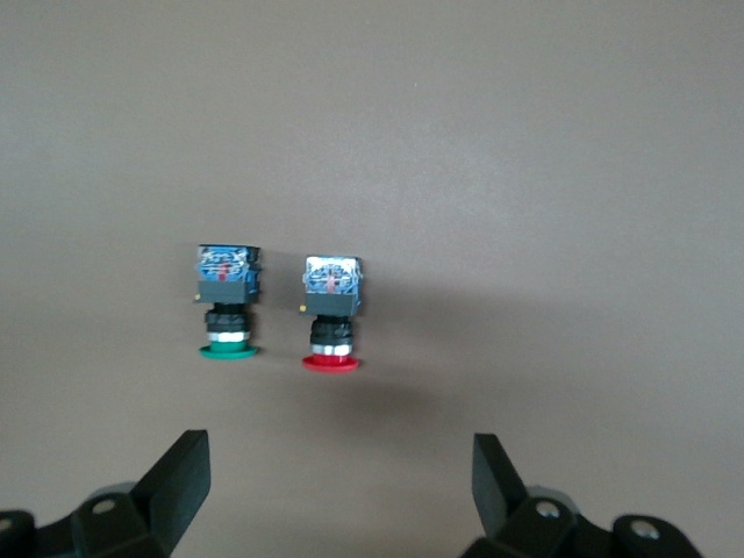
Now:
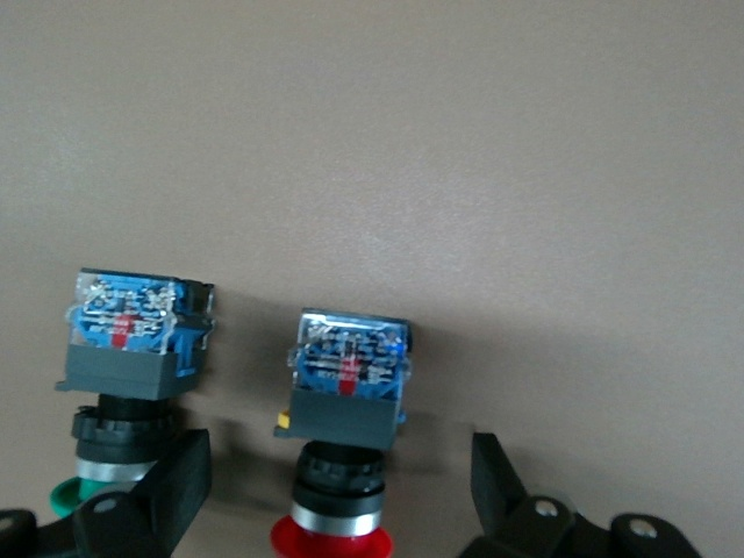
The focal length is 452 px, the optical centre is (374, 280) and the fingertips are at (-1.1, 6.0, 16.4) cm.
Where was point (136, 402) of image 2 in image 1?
[232, 305]
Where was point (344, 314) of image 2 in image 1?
[326, 256]
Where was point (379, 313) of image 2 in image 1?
[344, 254]
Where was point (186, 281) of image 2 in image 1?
[248, 247]
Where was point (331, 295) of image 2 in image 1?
[321, 248]
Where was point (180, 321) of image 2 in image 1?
[249, 266]
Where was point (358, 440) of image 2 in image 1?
[336, 313]
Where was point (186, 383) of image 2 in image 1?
[253, 296]
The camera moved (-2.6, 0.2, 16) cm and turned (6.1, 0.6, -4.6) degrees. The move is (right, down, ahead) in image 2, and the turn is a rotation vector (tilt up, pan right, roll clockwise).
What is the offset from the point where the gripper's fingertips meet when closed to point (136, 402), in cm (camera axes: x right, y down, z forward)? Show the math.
Same point in image 1: (232, 305)
Lens distortion: small
Without the rotation = (232, 305) rotated by (-6.1, -0.6, 4.6) degrees = (222, 342)
Shift in x = 222 − 136 = 86 px
Pixels from centre = 222 − 374 = -152 px
Depth = (focal length × move right − pixels from centre × move ahead) / shift = (452 × (-2.6) − (-152) × 16) / 86 = (-1175.2 − (-2432)) / 86 = 1256.8 / 86 = 14.6 cm
Right of the camera = (x − centre x) × depth / focal length = (136 − 374) × 14.6 / 452 = -7.7 cm
Down from the camera = (y − centre y) × depth / focal length = (402 − 280) × 14.6 / 452 = 3.9 cm
Offset = (right, down, depth) − fingertips = (-7.7, 3.9, 14.6) − (-1.1, 6.0, 16.4) = (-6.6, -2.1, -1.8) cm
If I closed now, would that point be between the fingertips? no
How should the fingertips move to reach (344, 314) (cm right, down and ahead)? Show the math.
Same point in image 1: (326, 256)
Lens distortion: small
Without the rotation = (326, 256) rotated by (-6.1, -0.6, 4.6) degrees = (321, 300)
Shift in x = 321 − 344 = -23 px
Pixels from centre = 321 − 374 = -53 px
Depth = (focal length × move right − pixels from centre × move ahead) / shift = (452 × (-2.6) − (-53) × 16) / (-23) = (-1175.2 − (-848)) / (-23) = -327.2 / (-23) = 14.2 cm
Right of the camera = (x − centre x) × depth / focal length = (344 − 374) × 14.2 / 452 = -0.9 cm
Down from the camera = (y − centre y) × depth / focal length = (314 − 280) × 14.2 / 452 = 1.1 cm
Offset = (right, down, depth) − fingertips = (-0.9, 1.1, 14.2) − (-1.1, 6.0, 16.4) = (0.2, -4.9, -2.2) cm
If I closed now, would that point be between the fingertips? no
